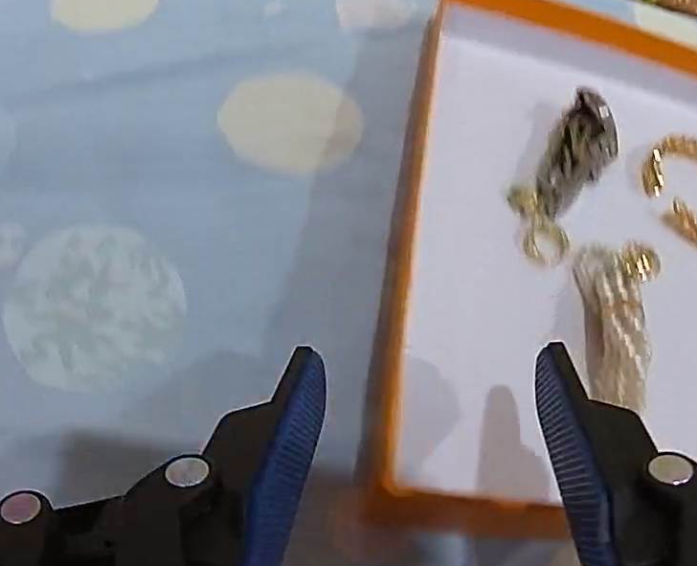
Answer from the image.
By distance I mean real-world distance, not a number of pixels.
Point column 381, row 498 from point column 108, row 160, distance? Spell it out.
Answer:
five inches
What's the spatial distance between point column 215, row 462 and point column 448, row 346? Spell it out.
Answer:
three inches
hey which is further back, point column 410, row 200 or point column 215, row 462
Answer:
point column 410, row 200
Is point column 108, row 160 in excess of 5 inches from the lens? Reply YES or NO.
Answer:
YES
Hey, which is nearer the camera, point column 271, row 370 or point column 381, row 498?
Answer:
point column 381, row 498
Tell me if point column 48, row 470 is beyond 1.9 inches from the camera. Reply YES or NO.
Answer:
YES
